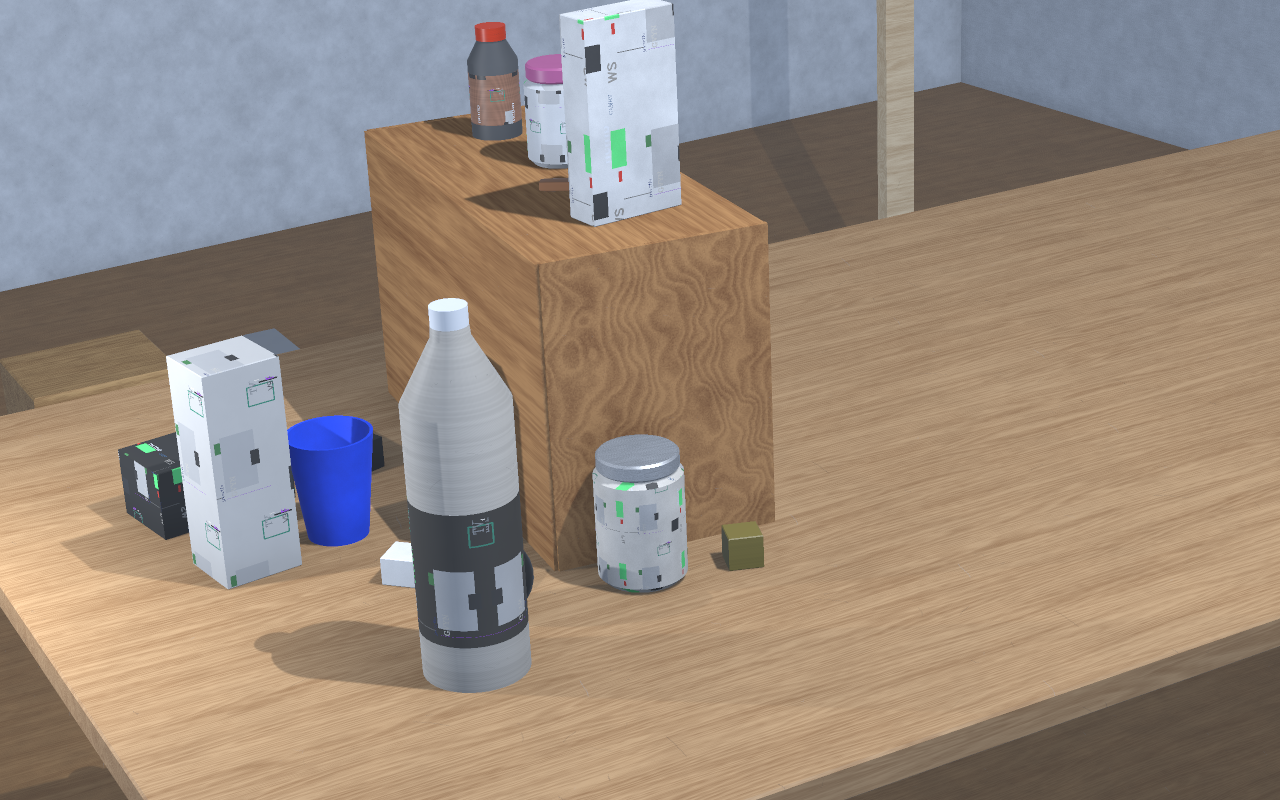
Q1. So how far away from us is the jar at column 640, row 513 in this picture, in m?
A1. 1.93 m

Q2. If you stretched a string from the cup at column 333, row 477 straight to the cube at column 742, row 546, how long would it be, in m?
A2. 0.37 m

Q3. Compare the depth of the cup at column 333, row 477 and point column 167, row 425; which is closer to the camera?
A3. The cup at column 333, row 477

